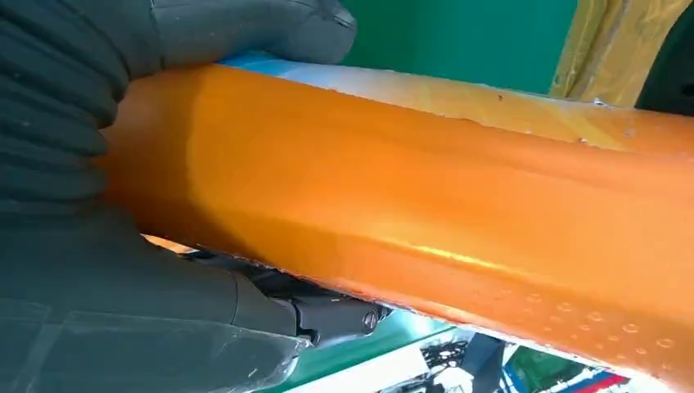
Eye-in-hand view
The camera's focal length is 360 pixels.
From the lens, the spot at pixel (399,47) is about 24.7cm away.
